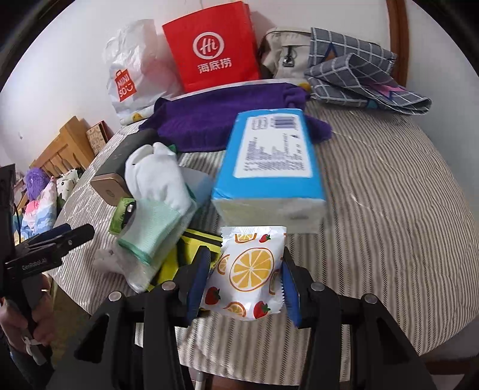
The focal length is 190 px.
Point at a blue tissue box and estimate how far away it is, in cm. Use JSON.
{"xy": [268, 182], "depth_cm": 14.2}
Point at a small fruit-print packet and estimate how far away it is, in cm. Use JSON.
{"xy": [243, 289], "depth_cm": 9.1}
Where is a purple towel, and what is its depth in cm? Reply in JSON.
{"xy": [198, 122], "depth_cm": 35.8}
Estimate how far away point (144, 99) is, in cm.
43.8
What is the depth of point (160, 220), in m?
0.16
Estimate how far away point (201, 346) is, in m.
0.13
